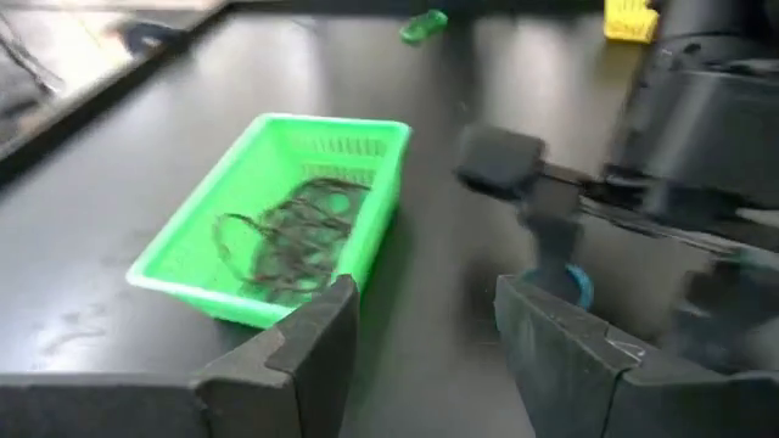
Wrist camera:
Along the hand's up/down axis, how far is the yellow basket @ (x=631, y=18) from the gripper's pointing line? [cm] -> 11.6 cm up.
Along the hand's up/down axis, how far is the green basket @ (x=290, y=150) from the gripper's pointing line? [cm] -> 0.5 cm up.
Whether the green basket @ (x=290, y=150) is to the gripper's right. Return a boolean. -> False
How far must the jaws travel forward to reach the level of the yellow basket @ (x=631, y=18)? [cm] -> About 35.4 cm.
How far in front of the end effector tip, along its axis, is the green basket @ (x=290, y=150)? [cm] -> About 20.7 cm.
